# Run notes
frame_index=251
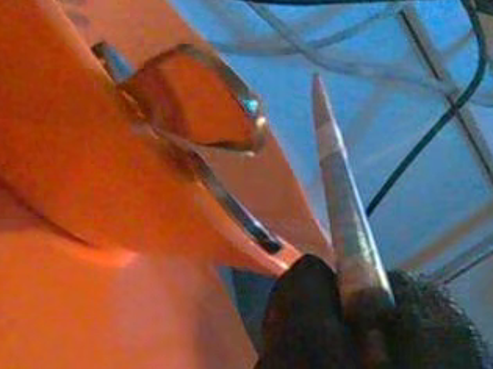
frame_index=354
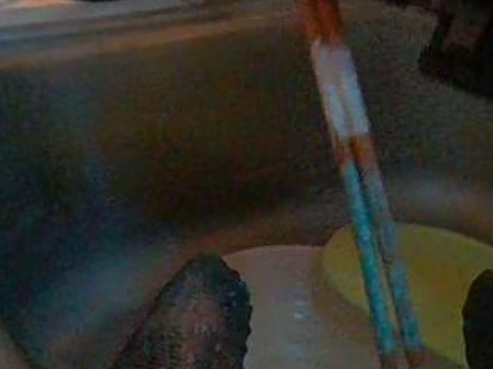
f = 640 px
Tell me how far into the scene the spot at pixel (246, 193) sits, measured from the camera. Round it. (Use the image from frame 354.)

Around 48 centimetres.

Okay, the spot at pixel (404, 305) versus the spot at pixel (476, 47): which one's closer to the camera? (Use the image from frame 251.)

The spot at pixel (404, 305).

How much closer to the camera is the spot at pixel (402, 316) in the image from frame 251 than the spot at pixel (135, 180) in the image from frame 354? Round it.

35 centimetres.

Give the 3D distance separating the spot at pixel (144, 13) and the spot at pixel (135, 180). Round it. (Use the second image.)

Around 11 centimetres.

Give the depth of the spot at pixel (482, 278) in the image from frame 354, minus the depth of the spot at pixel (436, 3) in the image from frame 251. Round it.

-41 centimetres.

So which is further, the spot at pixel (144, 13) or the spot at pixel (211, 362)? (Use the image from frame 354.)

The spot at pixel (144, 13).

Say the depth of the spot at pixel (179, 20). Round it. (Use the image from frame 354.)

Around 43 centimetres.

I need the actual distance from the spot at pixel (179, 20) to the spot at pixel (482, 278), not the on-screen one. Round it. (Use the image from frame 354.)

Around 37 centimetres.

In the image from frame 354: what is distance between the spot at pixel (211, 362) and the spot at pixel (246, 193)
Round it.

Around 41 centimetres.

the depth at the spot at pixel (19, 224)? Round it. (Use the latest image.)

Around 37 centimetres.

